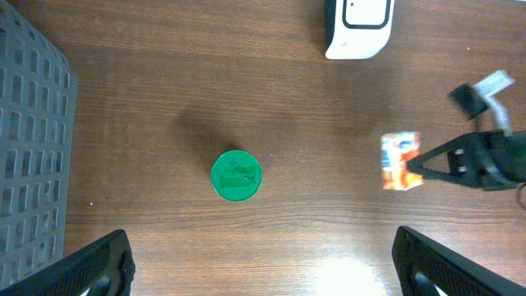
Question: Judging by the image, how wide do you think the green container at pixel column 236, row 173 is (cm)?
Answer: roughly 6.4 centimetres

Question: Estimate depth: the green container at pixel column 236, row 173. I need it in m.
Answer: roughly 0.340 metres

